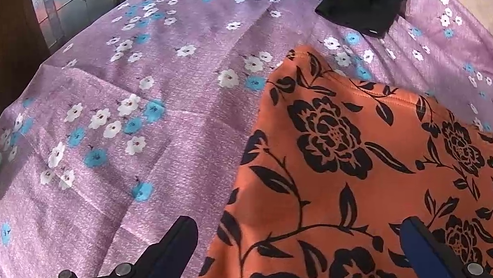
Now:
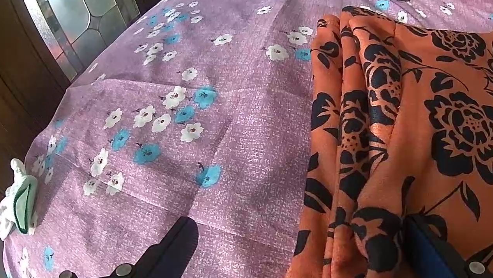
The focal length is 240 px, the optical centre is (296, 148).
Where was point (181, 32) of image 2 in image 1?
[152, 33]
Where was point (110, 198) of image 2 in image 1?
[61, 192]
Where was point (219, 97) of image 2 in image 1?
[166, 115]
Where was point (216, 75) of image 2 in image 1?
[169, 89]
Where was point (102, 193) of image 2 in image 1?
[55, 185]
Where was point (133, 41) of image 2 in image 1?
[109, 30]
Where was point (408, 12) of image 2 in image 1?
[376, 51]
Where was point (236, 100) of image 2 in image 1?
[179, 122]
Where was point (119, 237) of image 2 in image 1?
[65, 230]
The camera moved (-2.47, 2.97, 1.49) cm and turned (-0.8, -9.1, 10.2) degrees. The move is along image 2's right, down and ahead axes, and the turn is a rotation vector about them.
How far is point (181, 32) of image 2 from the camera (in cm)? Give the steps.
Same point in image 1: (152, 33)
Lens distortion: too large to triangulate
Depth ≈ 27.6 cm
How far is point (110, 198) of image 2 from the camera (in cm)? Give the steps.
Same point in image 1: (61, 192)
Lens distortion: too large to triangulate
Depth ≈ 14.5 cm
